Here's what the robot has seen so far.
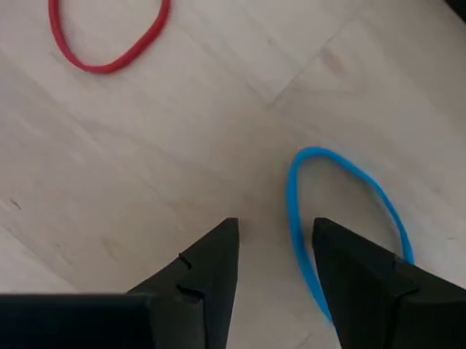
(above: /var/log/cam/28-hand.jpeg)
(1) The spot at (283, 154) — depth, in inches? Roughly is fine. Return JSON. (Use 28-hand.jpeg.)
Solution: {"estimate_in": 4}
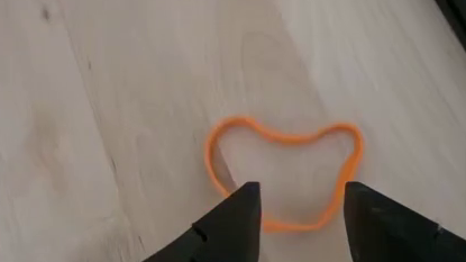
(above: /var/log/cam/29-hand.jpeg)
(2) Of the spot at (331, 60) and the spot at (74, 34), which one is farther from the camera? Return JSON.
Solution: {"estimate": "spot at (74, 34)"}
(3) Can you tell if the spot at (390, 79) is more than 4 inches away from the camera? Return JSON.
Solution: {"estimate": true}
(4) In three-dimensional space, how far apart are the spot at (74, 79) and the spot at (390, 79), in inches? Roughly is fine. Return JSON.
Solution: {"estimate_in": 5}
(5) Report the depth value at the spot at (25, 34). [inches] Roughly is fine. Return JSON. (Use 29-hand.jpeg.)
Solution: {"estimate_in": 7}
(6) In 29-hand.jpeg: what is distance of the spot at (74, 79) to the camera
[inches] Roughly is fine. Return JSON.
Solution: {"estimate_in": 7}
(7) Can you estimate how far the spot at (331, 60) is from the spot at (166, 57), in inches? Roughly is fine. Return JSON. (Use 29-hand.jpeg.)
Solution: {"estimate_in": 3}
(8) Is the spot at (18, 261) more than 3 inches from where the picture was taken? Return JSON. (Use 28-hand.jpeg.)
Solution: {"estimate": true}
